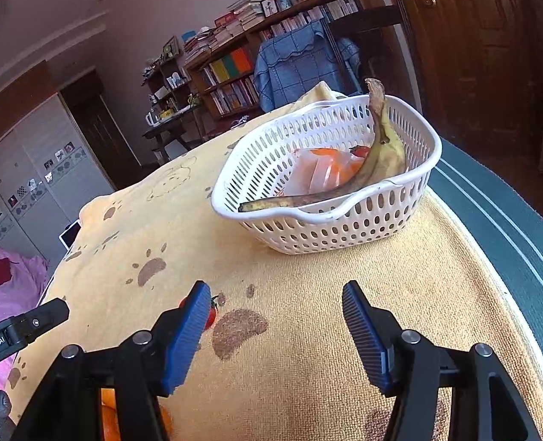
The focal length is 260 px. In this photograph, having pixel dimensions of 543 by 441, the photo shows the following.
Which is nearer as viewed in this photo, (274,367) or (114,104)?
(274,367)

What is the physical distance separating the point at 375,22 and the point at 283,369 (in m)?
1.20

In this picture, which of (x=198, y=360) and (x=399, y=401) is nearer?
(x=399, y=401)

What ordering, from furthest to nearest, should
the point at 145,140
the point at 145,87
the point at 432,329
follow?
the point at 145,140 → the point at 145,87 → the point at 432,329

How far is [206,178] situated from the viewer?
0.40 meters

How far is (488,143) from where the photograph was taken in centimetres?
105.7

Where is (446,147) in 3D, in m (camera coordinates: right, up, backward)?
(0.197, 0.083, -0.242)

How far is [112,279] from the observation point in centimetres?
30.3

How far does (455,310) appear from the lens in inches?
4.74

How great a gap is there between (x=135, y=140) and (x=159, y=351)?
5.29m

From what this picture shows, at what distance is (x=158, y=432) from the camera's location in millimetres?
41

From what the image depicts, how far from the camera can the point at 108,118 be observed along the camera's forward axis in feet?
14.47

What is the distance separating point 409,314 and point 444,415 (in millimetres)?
67

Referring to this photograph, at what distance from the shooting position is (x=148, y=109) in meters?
3.33

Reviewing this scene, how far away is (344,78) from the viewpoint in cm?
107.0

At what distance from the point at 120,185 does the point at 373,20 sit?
4.25m

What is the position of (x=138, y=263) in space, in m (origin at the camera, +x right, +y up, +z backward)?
(-0.170, -0.055, -0.305)

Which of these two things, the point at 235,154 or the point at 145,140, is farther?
the point at 145,140

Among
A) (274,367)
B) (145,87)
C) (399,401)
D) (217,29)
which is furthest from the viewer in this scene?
(145,87)

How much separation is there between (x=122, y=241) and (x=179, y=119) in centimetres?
203.5

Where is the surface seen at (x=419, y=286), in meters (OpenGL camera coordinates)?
(0.094, -0.042, -0.145)

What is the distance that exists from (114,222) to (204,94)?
192.9 cm

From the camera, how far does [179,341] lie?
7.7 centimetres
